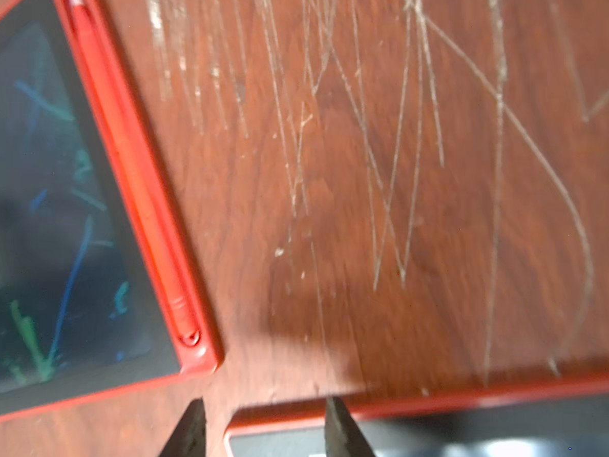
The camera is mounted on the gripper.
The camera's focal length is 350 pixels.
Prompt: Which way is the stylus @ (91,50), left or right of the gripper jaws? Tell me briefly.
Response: It's left for the stylus.

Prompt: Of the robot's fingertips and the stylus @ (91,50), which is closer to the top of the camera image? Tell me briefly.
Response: The stylus @ (91,50) is closer to the top edge than the robot's fingertips.

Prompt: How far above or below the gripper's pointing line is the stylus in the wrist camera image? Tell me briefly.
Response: The stylus is 8.5 cm up.

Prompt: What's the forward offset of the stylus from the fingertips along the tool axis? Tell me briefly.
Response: I'd say 6.6 cm.

